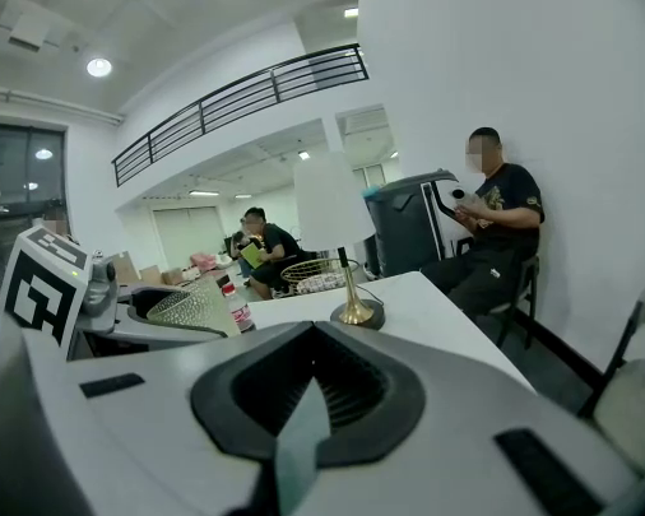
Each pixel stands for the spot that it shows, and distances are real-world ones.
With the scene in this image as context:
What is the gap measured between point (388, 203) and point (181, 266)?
672.4cm

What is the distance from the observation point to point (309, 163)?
13.08 inches

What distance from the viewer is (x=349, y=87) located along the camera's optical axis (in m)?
2.282

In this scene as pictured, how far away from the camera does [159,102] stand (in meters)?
2.682

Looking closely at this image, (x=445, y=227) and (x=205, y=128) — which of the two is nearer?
(x=445, y=227)

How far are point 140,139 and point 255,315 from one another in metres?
5.350

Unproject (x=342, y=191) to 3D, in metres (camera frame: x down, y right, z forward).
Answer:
(-0.122, 0.037, 0.340)

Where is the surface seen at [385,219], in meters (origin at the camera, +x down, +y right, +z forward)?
(-0.258, 0.440, 1.288)

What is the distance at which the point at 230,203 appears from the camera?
694.9cm

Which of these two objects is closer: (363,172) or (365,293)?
(365,293)

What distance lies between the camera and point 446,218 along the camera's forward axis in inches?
47.27

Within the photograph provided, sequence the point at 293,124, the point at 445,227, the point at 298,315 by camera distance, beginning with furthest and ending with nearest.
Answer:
1. the point at 293,124
2. the point at 445,227
3. the point at 298,315

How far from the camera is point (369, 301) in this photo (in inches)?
19.21

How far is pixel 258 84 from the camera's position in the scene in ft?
8.078

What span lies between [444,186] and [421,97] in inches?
40.91

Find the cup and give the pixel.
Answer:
[185, 308]

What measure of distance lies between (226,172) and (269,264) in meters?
3.600

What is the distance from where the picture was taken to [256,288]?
1.751 metres
